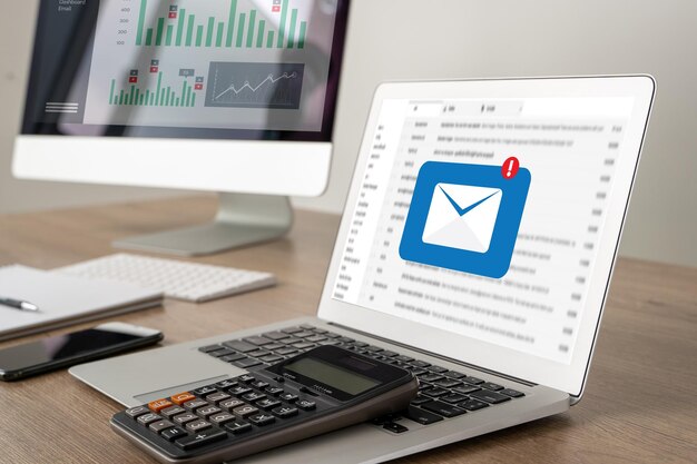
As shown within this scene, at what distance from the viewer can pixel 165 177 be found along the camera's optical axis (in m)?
1.14

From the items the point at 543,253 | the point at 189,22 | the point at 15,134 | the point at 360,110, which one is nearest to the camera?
the point at 543,253

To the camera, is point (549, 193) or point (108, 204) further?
point (108, 204)

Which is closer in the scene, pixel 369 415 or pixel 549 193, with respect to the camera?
pixel 369 415

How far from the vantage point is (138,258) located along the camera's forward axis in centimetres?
112

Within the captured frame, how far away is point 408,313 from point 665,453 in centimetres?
24

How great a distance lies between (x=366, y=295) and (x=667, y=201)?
2.12 ft

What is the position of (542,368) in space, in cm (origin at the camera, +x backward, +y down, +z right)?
(-60, 10, 14)

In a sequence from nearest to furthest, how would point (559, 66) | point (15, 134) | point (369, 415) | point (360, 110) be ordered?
point (369, 415) → point (559, 66) → point (360, 110) → point (15, 134)

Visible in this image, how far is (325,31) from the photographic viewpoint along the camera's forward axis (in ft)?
3.32

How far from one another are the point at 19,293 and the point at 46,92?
39 centimetres

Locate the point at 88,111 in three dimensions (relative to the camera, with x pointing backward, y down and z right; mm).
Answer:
(-1140, -169, -365)

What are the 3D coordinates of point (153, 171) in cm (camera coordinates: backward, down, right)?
(-114, -8, -27)

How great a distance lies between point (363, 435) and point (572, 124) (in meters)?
0.30

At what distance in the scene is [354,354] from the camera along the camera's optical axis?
590 mm

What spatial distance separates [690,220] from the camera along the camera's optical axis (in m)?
1.17

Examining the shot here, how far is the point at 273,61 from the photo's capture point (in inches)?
40.3

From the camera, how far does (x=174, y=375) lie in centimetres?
65

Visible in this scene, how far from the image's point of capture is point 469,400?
58 cm

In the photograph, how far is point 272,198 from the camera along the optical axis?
135 cm

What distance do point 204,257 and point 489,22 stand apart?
61 centimetres

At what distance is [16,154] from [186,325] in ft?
1.81

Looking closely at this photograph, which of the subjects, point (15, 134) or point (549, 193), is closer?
point (549, 193)
